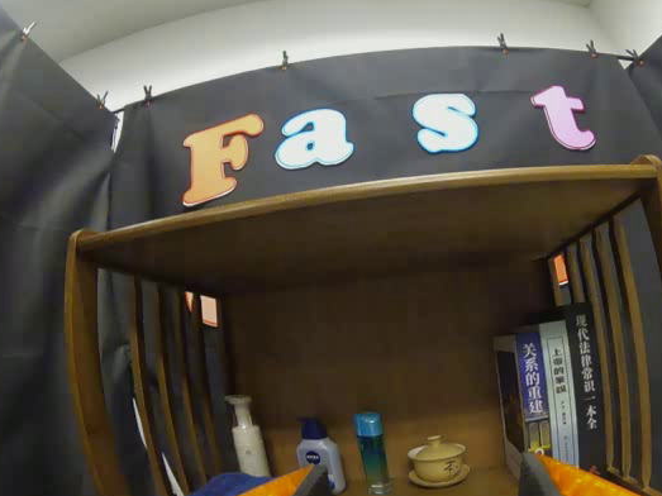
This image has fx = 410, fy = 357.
(1) Not the pixel distance, the real one: how far is the white pump bottle near (247, 437) from the teal bottle near (368, 449) (millimetres)? Roughly is fine.
Solution: ~182 mm
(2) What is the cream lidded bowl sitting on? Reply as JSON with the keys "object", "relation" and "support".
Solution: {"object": "cream lidded bowl", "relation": "on", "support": "saucer"}
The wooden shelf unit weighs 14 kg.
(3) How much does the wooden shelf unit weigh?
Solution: 14 kg
(4) In this picture, how far from the camera is the lidded tea bowl near (439, 459) (millimetres)? Roughly is fine.
Solution: ~474 mm
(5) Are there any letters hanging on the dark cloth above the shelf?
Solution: Yes, there are colourful letters on the dark cloth.
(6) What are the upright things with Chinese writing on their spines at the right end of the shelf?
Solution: Books
